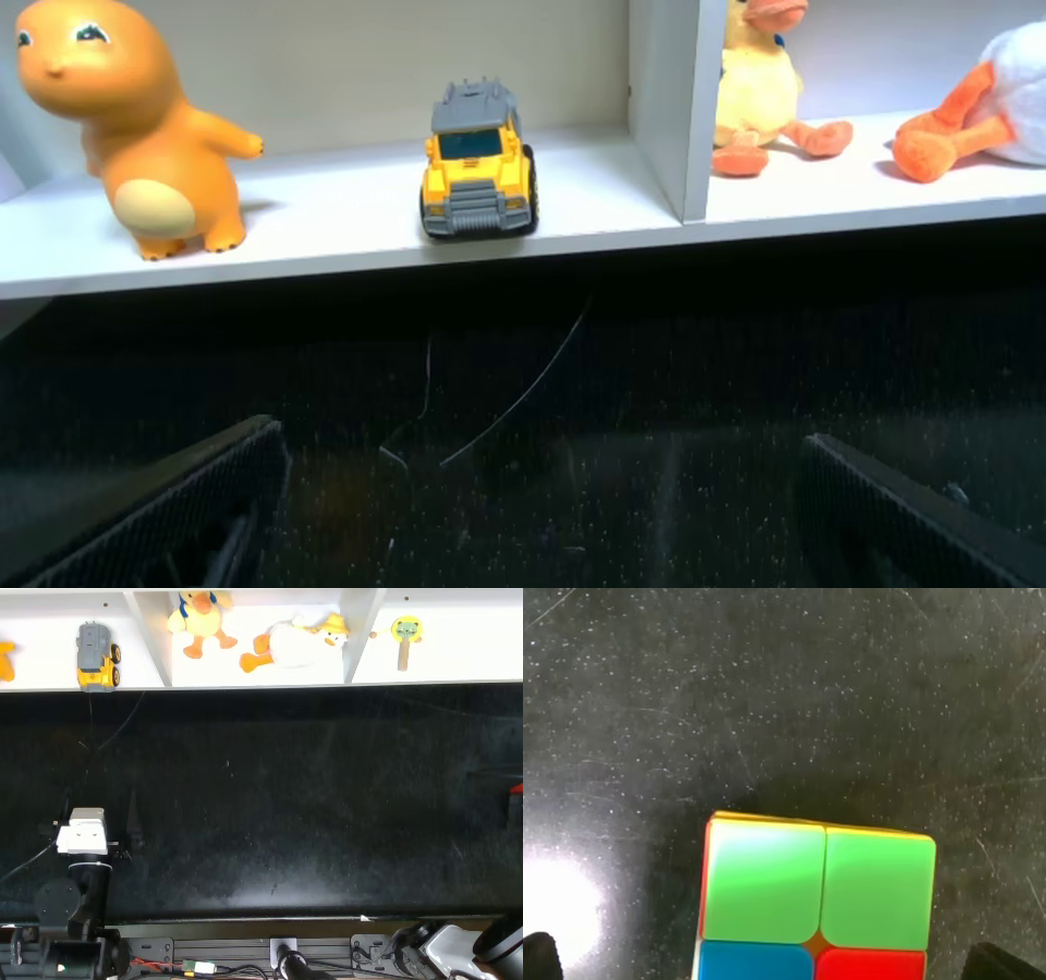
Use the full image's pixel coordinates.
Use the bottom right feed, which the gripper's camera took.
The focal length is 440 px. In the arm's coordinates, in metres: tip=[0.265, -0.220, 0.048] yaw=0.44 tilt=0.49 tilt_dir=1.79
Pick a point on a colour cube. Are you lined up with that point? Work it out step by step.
Colour cube: at (819, 922)
Spot straight below the gripper: (762, 945)
Error right in the picture ≈ 0.010 m
Error up in the picture ≈ 0.007 m
Picture right, in the arm's axes = (cos(yaw), sin(yaw)) = (cos(0.44), sin(0.44)) = (0.905, 0.426)
Picture up, in the arm's axes = (-sin(yaw), cos(yaw)) = (-0.426, 0.905)
Move = error right × picture right + error up × picture up = 0.010 × (0.905, 0.426) + 0.007 × (-0.426, 0.905) = (0.006, 0.011) m
New position = tip + move = (0.265, -0.220) + (0.006, 0.011) = (0.271, -0.209) m
Length of the move = √(0.006² + 0.011²) = 0.013 m
Lined up (within 0.02 m)? 0.013 < 0.02, so yes
